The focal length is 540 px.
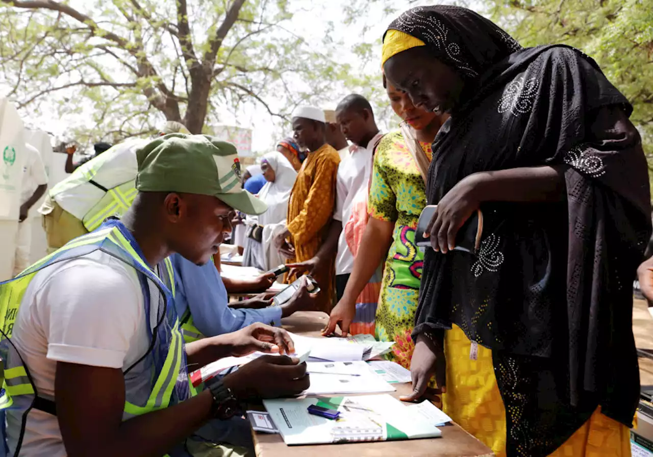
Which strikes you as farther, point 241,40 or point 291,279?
point 241,40

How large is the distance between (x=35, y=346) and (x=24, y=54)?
12088 millimetres

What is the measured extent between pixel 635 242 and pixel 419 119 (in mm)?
1005

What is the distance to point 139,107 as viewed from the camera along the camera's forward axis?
13125 mm

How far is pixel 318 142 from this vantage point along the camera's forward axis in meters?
4.25

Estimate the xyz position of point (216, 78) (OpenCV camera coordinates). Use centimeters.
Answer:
(-239, -325, 1164)

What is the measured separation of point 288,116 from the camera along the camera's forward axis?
1228cm

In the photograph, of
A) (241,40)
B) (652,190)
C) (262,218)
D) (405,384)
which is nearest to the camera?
(405,384)

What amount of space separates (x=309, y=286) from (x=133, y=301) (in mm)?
1555

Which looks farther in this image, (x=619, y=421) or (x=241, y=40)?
(x=241, y=40)

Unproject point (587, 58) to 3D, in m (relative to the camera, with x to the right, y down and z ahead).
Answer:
(0.62, -0.41, 1.28)

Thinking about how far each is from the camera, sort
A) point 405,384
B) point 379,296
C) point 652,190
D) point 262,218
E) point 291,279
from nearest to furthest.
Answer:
point 405,384 < point 379,296 < point 291,279 < point 262,218 < point 652,190

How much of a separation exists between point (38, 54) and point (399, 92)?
11310mm

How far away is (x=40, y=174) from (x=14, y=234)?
56.5 inches

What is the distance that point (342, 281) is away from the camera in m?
3.38

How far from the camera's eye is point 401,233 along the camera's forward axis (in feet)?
6.80

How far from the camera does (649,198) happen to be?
1197mm

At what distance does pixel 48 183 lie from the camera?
8.92 m

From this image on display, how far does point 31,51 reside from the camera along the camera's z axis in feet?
35.4

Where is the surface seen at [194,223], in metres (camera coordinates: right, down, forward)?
(-0.35, -0.01, 1.41)

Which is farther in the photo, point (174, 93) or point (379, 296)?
point (174, 93)

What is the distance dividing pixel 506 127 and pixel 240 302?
6.38 feet

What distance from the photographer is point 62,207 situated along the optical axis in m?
2.62
